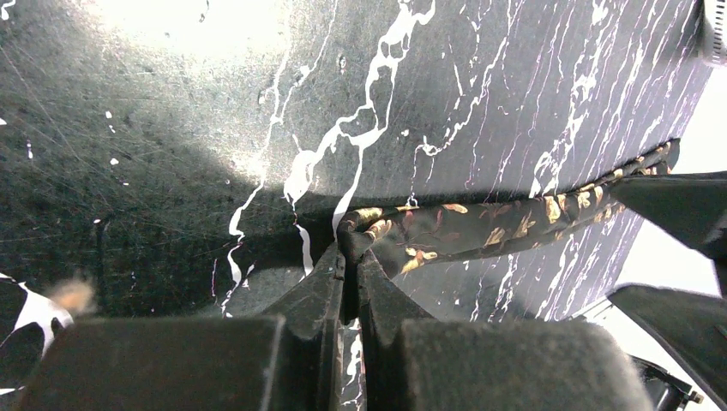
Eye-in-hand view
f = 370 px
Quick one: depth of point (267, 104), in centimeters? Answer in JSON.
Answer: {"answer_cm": 12.2}
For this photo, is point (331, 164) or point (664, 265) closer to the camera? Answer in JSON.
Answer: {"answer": "point (331, 164)"}
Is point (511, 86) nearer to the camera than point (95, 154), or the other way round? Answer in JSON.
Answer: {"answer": "point (95, 154)"}
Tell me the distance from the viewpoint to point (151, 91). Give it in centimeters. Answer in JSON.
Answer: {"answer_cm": 10.0}
